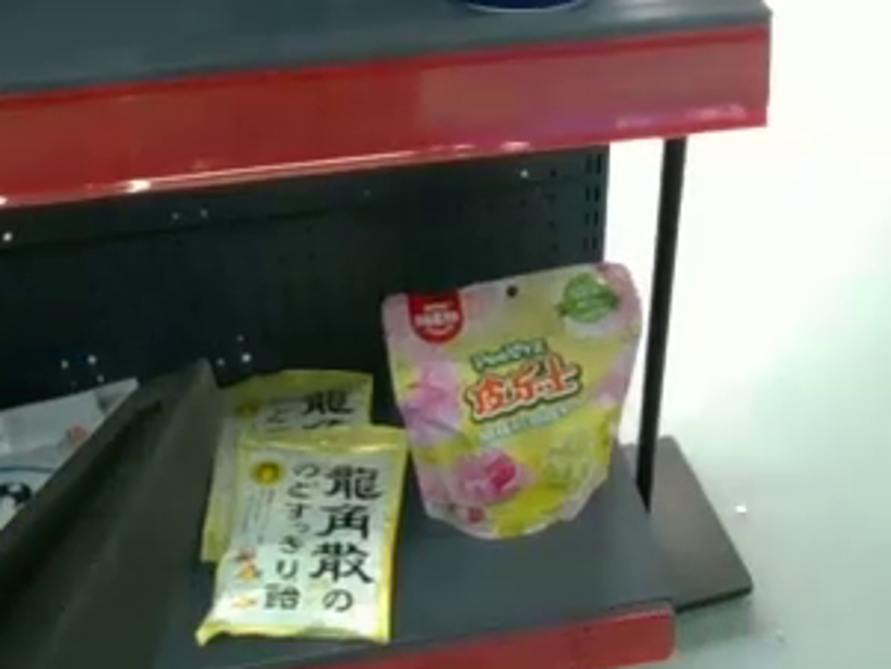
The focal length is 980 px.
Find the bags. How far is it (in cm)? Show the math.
Location: (516, 401)
Endpoints: (405, 425), (629, 385)
Apparent span = √((629 − 405)² + (425 − 385)²) = 228 px
True span ≈ 16.3 cm
Distance from the camera = focal length × true span ÷ apparent span = 980 × 16.3 ÷ 228 = 70.1 cm
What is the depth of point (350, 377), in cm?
85.9
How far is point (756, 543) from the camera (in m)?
1.476
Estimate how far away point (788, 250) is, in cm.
193.7
